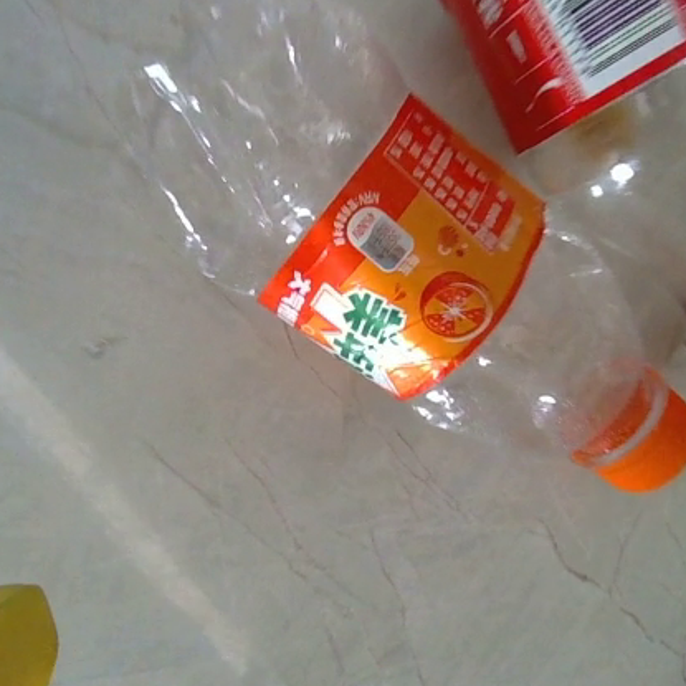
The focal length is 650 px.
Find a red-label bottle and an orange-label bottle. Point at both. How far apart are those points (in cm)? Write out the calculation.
Red-label bottle: at (589, 42), depth ≈ 12.2 cm
Orange-label bottle: at (407, 290), depth ≈ 12.9 cm
Offset in the image plane ≈ 5.8 cm
Depth offset = 12.9 - 12.2 = 0.7 cm
Total distance = √(offset in the image plane² + depth offset²) = √(5.8² + 0.7²) = 5.8 cm
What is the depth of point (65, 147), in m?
0.171
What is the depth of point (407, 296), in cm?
12.9
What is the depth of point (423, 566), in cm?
19.7
